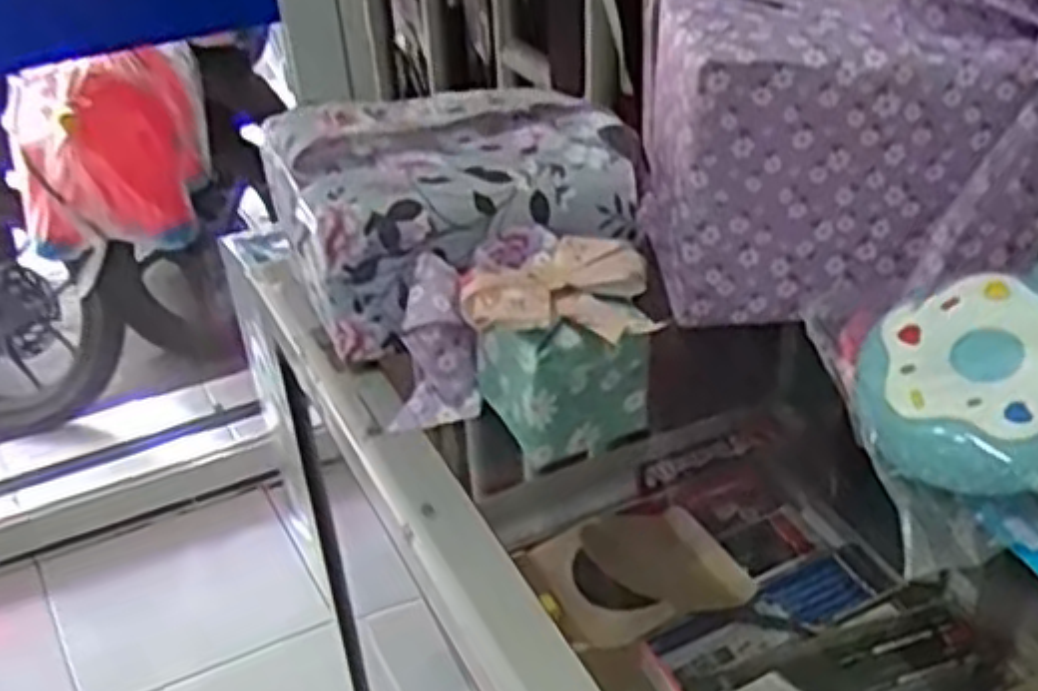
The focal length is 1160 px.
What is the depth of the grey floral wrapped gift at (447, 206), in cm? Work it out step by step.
Edges: (274, 210), (636, 210)
Actual size ≈ 17.2 cm
Size in the image = 636 − 274 = 362 px
Depth = focal length × actual size ÷ size in the image = 1160 × 17.2 ÷ 362 = 55.1 cm
